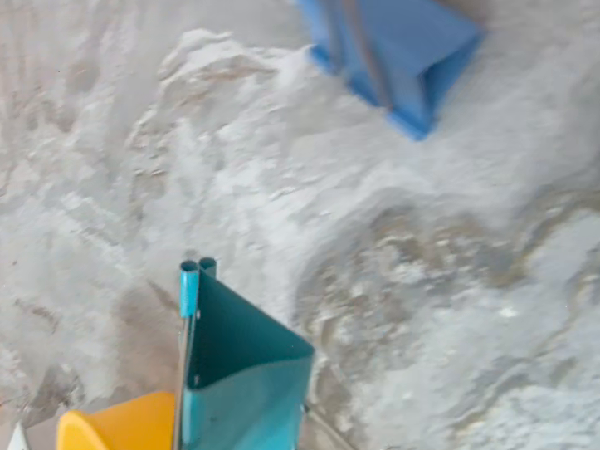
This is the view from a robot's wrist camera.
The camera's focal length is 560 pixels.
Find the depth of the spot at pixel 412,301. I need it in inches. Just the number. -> 8.1
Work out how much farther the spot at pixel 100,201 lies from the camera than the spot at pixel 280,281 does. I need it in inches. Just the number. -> 4.1
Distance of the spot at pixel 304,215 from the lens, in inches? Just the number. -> 9.1
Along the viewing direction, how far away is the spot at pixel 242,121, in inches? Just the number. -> 9.6
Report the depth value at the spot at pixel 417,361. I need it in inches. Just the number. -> 8.2
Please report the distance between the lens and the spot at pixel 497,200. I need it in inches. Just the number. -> 7.0
